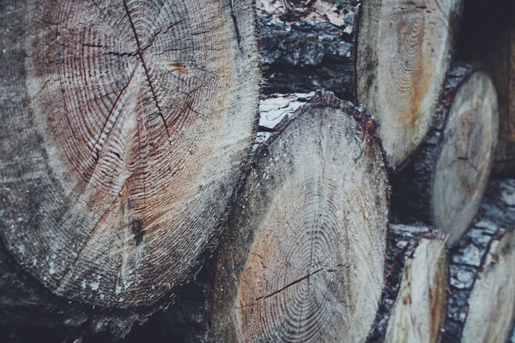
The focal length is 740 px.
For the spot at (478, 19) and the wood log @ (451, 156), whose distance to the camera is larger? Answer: the spot at (478, 19)
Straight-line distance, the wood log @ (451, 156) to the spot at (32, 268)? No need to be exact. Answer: 23 inches
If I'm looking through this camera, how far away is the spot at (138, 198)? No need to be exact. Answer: 21 inches
